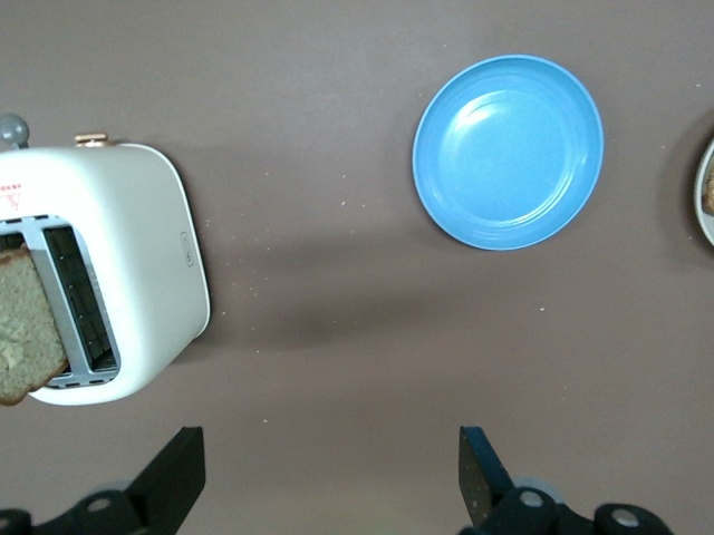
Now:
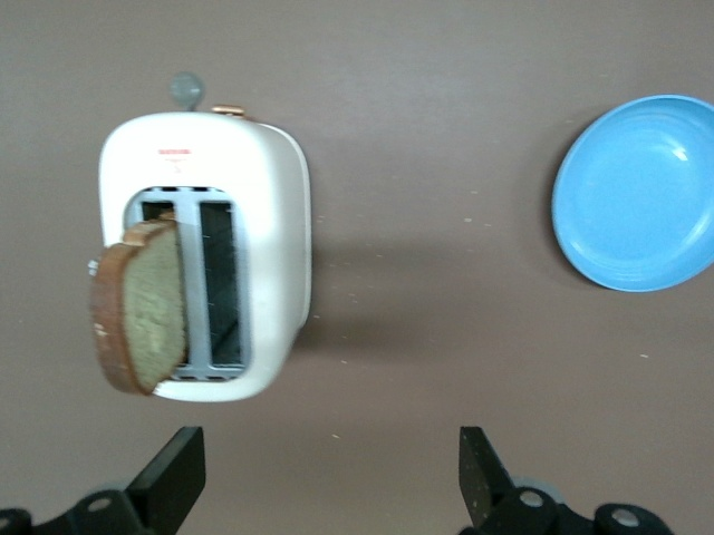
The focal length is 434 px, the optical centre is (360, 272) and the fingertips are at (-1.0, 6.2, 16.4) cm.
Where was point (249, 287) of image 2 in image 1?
[103, 298]
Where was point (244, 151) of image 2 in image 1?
[69, 178]
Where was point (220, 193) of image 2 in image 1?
[57, 219]
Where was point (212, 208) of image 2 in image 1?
[57, 233]
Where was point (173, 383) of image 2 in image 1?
[59, 391]
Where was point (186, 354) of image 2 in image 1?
[66, 364]
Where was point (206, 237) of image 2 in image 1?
[60, 259]
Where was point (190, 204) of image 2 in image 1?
[35, 232]
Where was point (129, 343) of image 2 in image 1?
out of view
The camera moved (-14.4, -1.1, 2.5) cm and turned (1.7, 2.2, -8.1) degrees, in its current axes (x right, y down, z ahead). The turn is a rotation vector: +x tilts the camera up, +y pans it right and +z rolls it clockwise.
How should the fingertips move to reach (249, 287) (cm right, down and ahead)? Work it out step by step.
Same point in image 1: (103, 298)
Lens distortion: small
Without the rotation = (103, 298) rotated by (-1.7, -2.2, 8.1) degrees = (78, 273)
Shift in x = 78 - 249 = -171 px
Pixels from centre = 78 - 360 = -282 px
Depth = (focal length * move right - pixels from centre * move ahead) / shift = (434 * (-14.4) - (-282) * 2.5) / (-171) = (-6249.6 - (-705)) / (-171) = -5544.6 / (-171) = 32.4 cm
Right of the camera = (x - centre x) * depth / focal length = (249 - 360) * 32.4 / 434 = -8.3 cm
Down from the camera = (y - centre y) * depth / focal length = (287 - 272) * 32.4 / 434 = 1.1 cm
From the fingertips = (right, down, depth) - fingertips = (-8.3, 1.1, 32.4) - (-1.0, 6.2, 16.4) = (-7.3, -5.1, 16.0) cm
Between the fingers? no
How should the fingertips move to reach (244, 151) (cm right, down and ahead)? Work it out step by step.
Same point in image 1: (69, 178)
Lens distortion: small
Without the rotation = (69, 178) rotated by (-1.7, -2.2, 8.1) degrees = (62, 147)
Shift in x = 62 - 244 = -182 px
Pixels from centre = 62 - 360 = -298 px
Depth = (focal length * move right - pixels from centre * move ahead) / shift = (434 * (-14.4) - (-298) * 2.5) / (-182) = (-6249.6 - (-745)) / (-182) = -5504.6 / (-182) = 30.2 cm
Right of the camera = (x - centre x) * depth / focal length = (244 - 360) * 30.2 / 434 = -8.1 cm
Down from the camera = (y - centre y) * depth / focal length = (151 - 272) * 30.2 / 434 = -8.4 cm
From the fingertips = (right, down, depth) - fingertips = (-8.1, -8.4, 30.2) - (-1.0, 6.2, 16.4) = (-7.1, -14.6, 13.8) cm
Between the fingers? no
